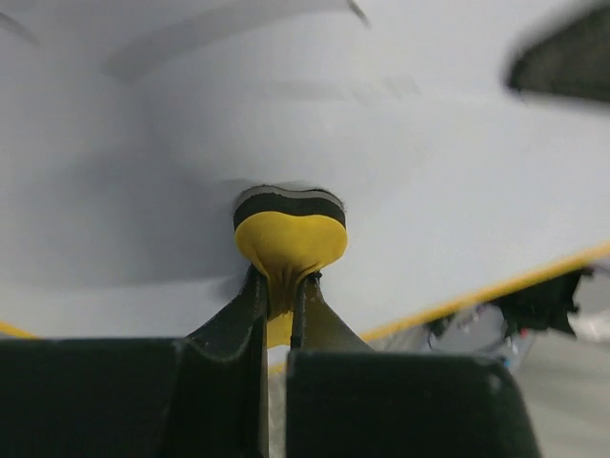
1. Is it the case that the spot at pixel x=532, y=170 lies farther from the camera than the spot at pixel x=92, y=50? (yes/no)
yes
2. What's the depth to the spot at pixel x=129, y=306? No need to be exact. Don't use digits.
sixteen centimetres
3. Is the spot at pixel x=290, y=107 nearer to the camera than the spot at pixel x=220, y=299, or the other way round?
the spot at pixel x=290, y=107
